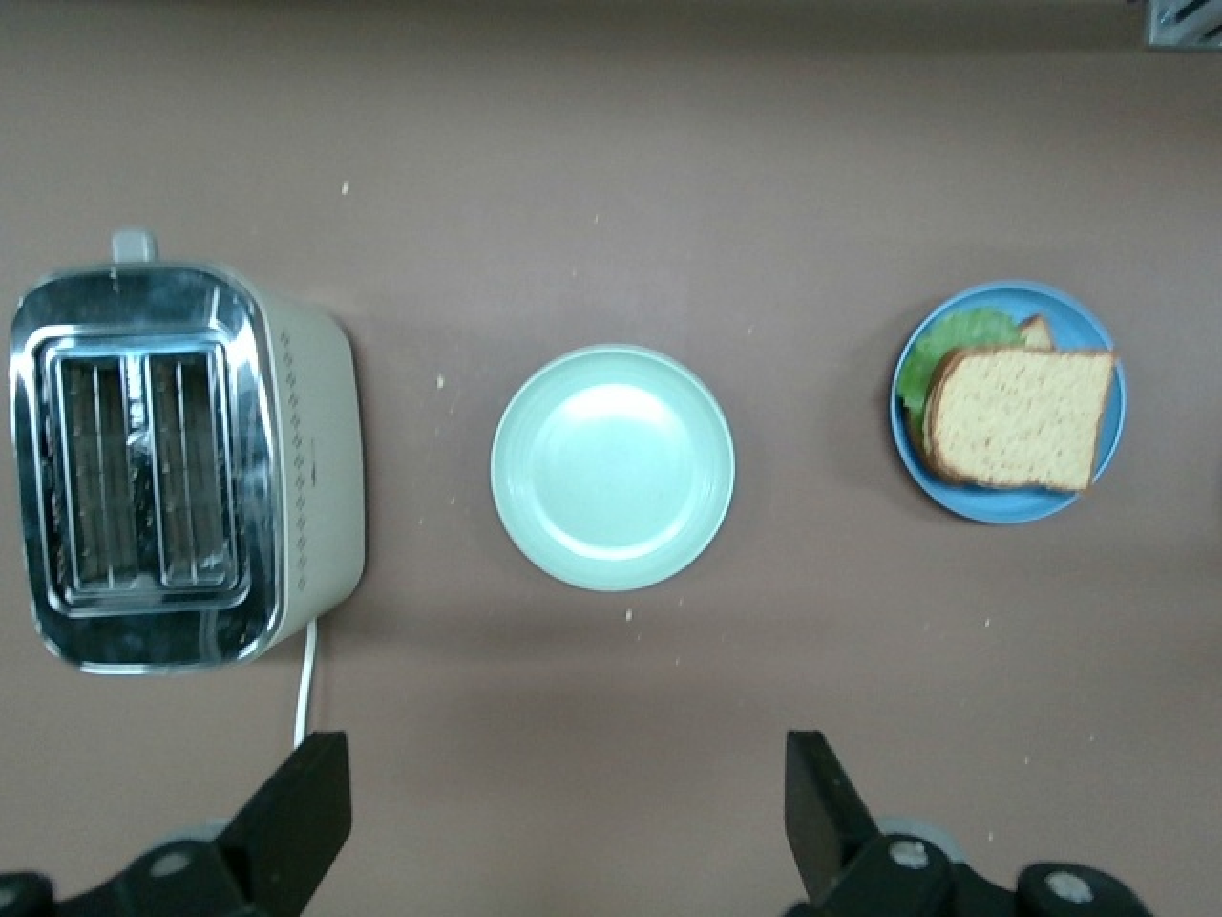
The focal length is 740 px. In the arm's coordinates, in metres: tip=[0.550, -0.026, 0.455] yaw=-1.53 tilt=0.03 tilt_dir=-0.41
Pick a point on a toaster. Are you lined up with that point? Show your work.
Toaster: at (180, 469)
Going straight down, the gripper lands at: (600, 506)
Offset right in the image: about -0.260 m
Offset up in the image: about 0.049 m
Image right, in the arm's axes = (cos(yaw), sin(yaw)) = (cos(-1.53), sin(-1.53)) = (0.041, -0.999)
Image up, in the arm's axes = (-sin(yaw), cos(yaw)) = (0.999, 0.041)
Move = offset right * image right + offset up * image up = -0.260 * (0.041, -0.999) + 0.049 * (0.999, 0.041) = (0.038, 0.262) m
New position = tip + move = (0.550, -0.026) + (0.038, 0.262) = (0.588, 0.236) m
Length of the move = sqrt(0.038^2 + 0.262^2) = 0.265 m
Lined up (within 0.02 m)? 0.265 >= 0.02, so no
